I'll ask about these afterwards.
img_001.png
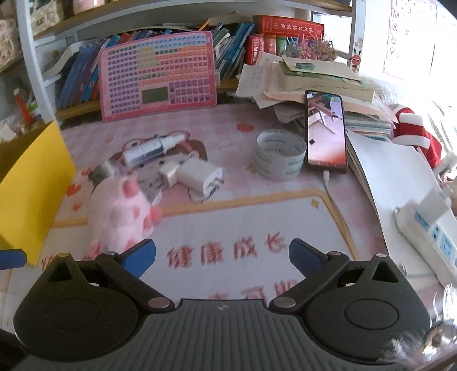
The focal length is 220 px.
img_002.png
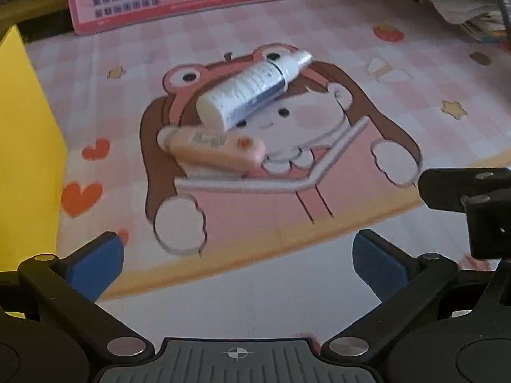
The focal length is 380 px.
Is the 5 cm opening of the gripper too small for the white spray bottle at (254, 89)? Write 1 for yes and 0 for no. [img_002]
0
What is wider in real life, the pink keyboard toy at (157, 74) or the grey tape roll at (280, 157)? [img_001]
the pink keyboard toy
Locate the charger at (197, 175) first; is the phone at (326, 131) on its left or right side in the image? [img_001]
right
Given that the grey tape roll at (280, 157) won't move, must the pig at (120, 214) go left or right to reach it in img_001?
right
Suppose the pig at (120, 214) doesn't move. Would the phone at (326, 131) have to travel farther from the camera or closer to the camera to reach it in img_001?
closer
